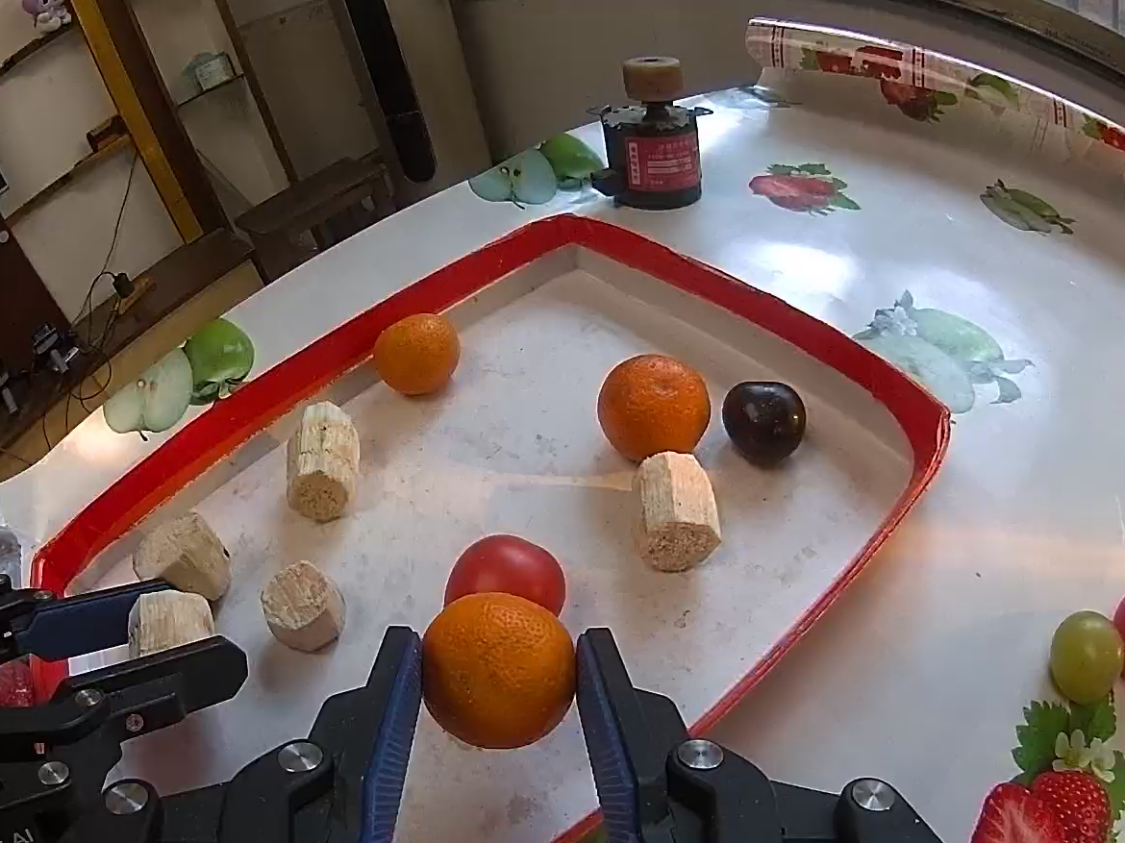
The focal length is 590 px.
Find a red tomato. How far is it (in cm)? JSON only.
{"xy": [497, 565], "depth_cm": 15.3}
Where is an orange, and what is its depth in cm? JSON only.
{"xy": [497, 660], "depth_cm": 11.2}
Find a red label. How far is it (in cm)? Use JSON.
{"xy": [658, 161], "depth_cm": 29.3}
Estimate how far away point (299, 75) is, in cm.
159.3
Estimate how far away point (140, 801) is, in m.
0.062
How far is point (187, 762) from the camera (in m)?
0.161
